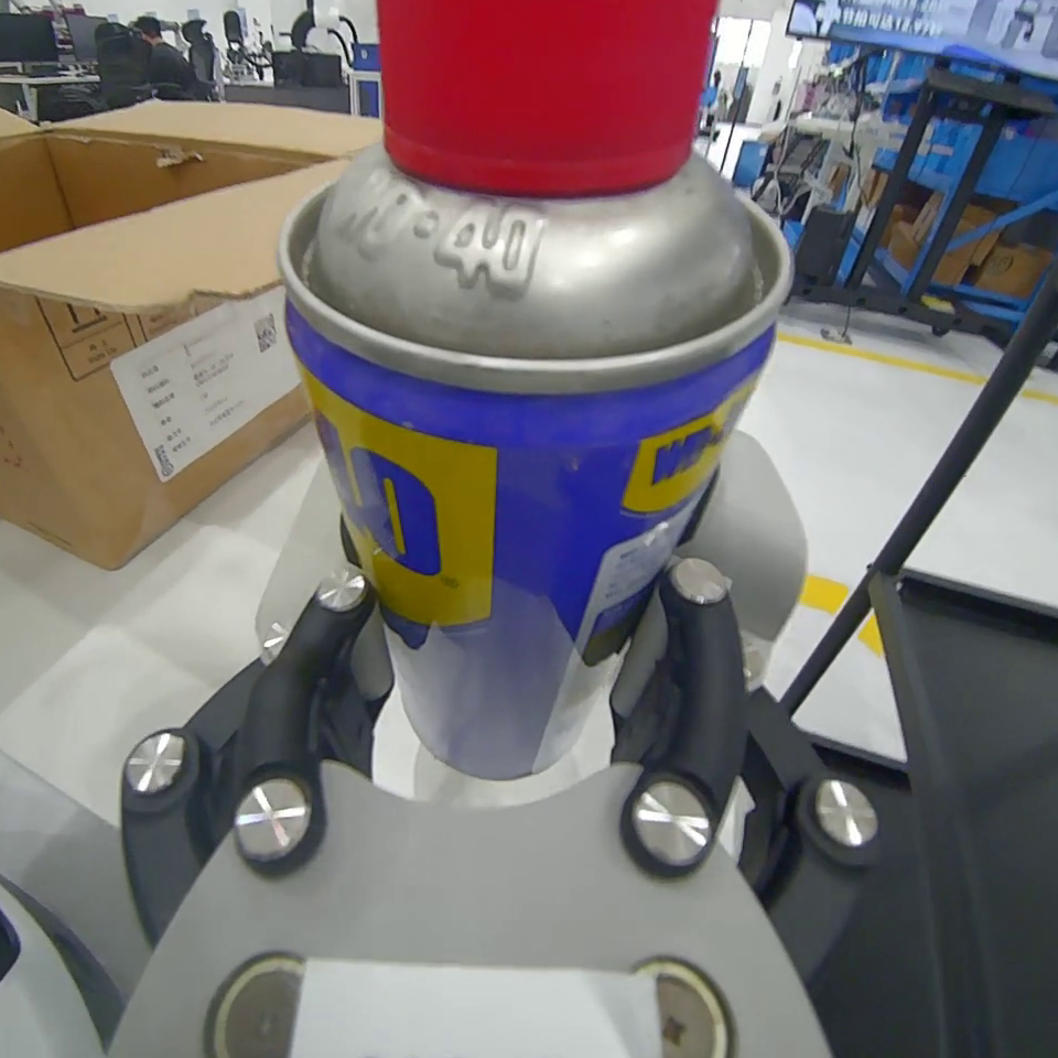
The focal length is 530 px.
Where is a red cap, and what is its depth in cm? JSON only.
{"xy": [544, 32], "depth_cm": 4.4}
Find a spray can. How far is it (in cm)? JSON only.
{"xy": [530, 308], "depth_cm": 5.3}
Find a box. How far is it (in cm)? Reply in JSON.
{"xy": [51, 320], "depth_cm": 20.4}
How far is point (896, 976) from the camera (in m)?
0.544
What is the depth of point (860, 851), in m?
0.060
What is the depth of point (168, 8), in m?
4.623
